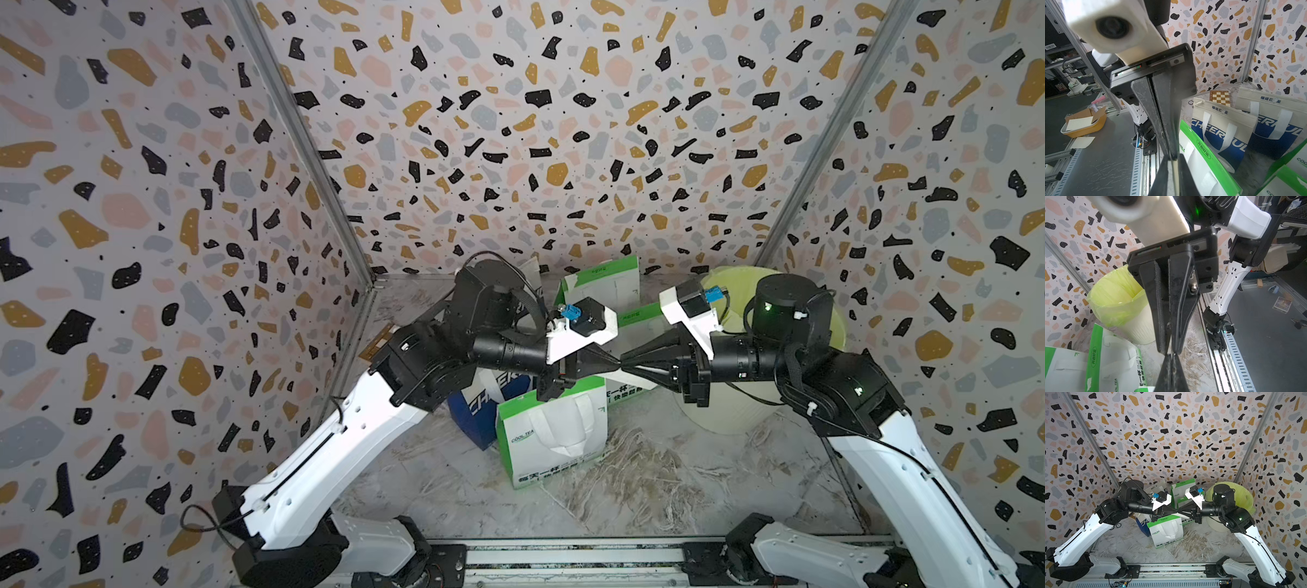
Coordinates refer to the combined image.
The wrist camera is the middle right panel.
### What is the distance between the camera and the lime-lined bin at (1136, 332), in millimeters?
455 mm

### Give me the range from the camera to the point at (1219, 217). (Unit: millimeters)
194 mm

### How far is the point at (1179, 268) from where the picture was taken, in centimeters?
9.9 cm

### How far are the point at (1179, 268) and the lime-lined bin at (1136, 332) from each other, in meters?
0.431 m

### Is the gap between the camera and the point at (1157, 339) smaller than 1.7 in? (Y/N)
N

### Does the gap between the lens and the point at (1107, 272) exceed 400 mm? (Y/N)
Y

